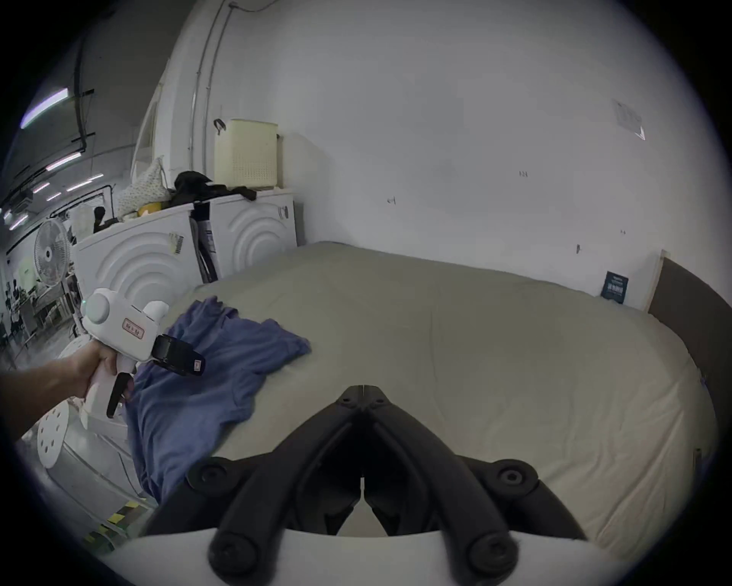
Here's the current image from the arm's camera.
Compare the depth of the surface at column 386, row 383 and the surface at column 311, row 185. Which is farther? Reply in plain English.
In terms of distance to the camera, between the surface at column 386, row 383 and the surface at column 311, row 185 the larger belongs to the surface at column 311, row 185.
The surface at column 194, row 216 or the surface at column 374, row 213, which one's closer? Reply in plain English.
Between the surface at column 374, row 213 and the surface at column 194, row 216, the one closer to the camera is the surface at column 194, row 216.
farther from camera: the surface at column 428, row 200 or the surface at column 287, row 144? Reply in plain English.
Checking the surface at column 428, row 200 against the surface at column 287, row 144, the farther from the camera turns out to be the surface at column 287, row 144.
